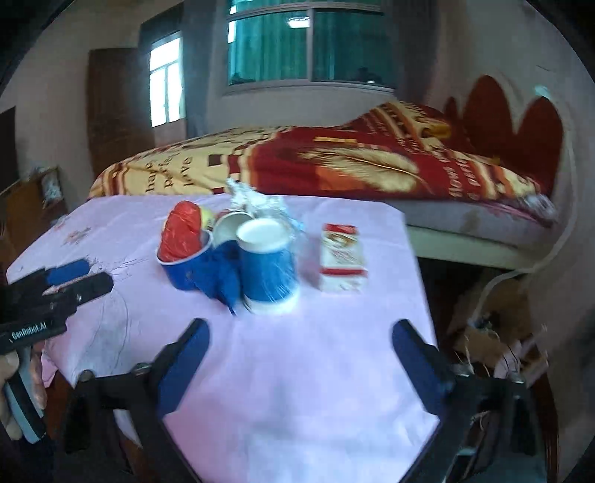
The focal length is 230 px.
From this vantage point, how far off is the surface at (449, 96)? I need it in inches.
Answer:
47.0 inches or so.
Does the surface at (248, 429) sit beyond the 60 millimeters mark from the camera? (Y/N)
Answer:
Y
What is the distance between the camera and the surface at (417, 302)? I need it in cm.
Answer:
I'd estimate 24.1 centimeters.
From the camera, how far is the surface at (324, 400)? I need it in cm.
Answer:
About 15.7 centimeters from the camera.
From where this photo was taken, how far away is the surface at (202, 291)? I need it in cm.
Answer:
The depth is 26.8 centimeters.
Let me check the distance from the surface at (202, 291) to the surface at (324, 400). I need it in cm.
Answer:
About 19.5 centimeters.
